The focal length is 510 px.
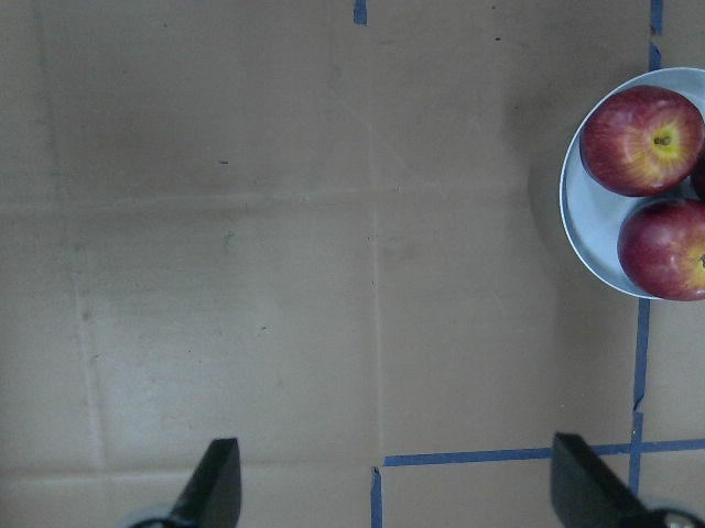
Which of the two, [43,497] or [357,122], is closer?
[357,122]

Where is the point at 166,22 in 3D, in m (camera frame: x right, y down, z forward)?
(-0.150, -0.186, 0.396)

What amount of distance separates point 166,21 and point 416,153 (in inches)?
8.71

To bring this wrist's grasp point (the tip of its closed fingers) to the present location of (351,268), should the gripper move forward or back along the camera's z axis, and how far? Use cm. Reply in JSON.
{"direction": "forward", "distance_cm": 27.0}

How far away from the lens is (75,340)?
1.420 ft

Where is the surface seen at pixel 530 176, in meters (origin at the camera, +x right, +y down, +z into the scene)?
(0.142, -0.070, 0.421)

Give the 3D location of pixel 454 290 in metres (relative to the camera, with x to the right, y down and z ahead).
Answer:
(0.081, 0.026, 0.435)

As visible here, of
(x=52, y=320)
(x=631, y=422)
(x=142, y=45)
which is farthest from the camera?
(x=631, y=422)

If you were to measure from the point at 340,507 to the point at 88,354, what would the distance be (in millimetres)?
261

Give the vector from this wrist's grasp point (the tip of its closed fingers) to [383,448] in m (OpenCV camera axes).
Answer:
(0.011, 0.108, 0.296)

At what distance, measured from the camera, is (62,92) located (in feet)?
1.317

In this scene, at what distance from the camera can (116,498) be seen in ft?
1.498

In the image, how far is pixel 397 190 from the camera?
0.421 metres

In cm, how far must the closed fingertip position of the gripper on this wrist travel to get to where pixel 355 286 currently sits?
27.6

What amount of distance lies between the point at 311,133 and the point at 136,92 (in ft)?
0.465

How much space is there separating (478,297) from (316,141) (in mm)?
189

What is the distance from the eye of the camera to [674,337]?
0.447 metres

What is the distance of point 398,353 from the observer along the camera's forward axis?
0.442 metres

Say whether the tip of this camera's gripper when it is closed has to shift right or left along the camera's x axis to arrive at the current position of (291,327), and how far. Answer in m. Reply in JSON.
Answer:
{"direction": "left", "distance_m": 0.069}

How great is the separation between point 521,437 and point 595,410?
7.0cm

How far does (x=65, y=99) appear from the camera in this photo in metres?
0.402

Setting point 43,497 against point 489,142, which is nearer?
point 489,142

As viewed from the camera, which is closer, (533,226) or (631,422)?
(533,226)

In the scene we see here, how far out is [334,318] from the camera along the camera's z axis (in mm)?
436

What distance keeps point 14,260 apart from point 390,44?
355mm

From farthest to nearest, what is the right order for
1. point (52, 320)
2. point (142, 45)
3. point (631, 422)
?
point (631, 422) > point (52, 320) > point (142, 45)

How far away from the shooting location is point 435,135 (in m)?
0.414
